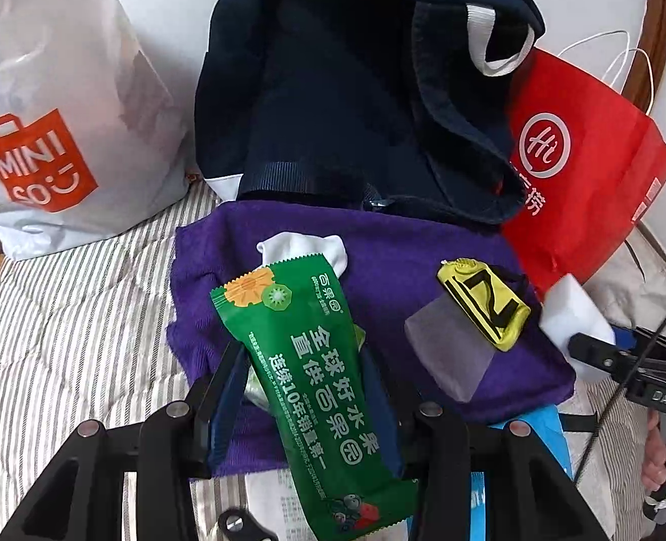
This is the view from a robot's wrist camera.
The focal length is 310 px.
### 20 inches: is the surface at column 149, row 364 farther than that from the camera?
no

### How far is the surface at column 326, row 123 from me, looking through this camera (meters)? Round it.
0.30

